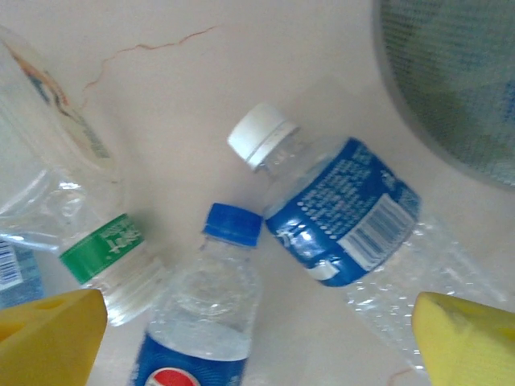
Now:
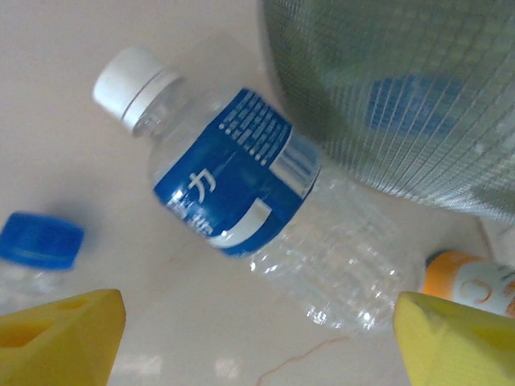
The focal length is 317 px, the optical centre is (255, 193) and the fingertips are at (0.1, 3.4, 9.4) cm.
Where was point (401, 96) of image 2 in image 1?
out of view
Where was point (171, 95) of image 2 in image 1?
[289, 142]
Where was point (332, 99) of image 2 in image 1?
[463, 100]
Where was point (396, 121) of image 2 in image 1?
out of view
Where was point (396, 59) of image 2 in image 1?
out of view
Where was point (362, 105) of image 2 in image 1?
[498, 103]
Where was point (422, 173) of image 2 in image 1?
out of view
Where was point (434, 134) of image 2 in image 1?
out of view
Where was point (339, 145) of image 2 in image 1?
[468, 146]
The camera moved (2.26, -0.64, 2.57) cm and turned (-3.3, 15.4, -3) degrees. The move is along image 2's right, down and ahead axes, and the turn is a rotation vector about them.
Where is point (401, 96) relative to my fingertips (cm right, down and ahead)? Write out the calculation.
In image 1: out of view, so can't triangulate
Estimated depth ≈ 9.8 cm
Right of the camera = (x - centre x) * depth / focal length = (401 - 255) * 9.8 / 317 = 4.5 cm
Down from the camera = (y - centre y) * depth / focal length = (96 - 193) * 9.8 / 317 = -3.0 cm
From the fingertips = (right, down, depth) - fingertips = (4.5, -3.0, 9.8) - (0.1, 3.4, 9.4) = (4.4, -6.4, 0.4) cm
Between the fingers? no
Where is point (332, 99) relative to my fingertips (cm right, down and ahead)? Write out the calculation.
In image 1: (463, 100)
Lens distortion: small
Without the rotation = (463, 100) rotated by (3.3, -15.4, 3) degrees = (364, 101)
Shift in x = 364 - 332 = 32 px
Pixels from centre = 364 - 255 = 109 px
Depth = (focal length * move right - pixels from centre * move ahead) / shift = (317 * 2.26 - 109 * 2.57) / 32 = (716.42 - 280.13) / 32 = 436.29 / 32 = 13.6 cm
Right of the camera = (x - centre x) * depth / focal length = (332 - 255) * 13.6 / 317 = 3.3 cm
Down from the camera = (y - centre y) * depth / focal length = (99 - 193) * 13.6 / 317 = -4.0 cm
From the fingertips = (right, down, depth) - fingertips = (3.3, -4.0, 13.6) - (0.1, 3.4, 9.4) = (3.2, -7.4, 4.2) cm
Between the fingers? no
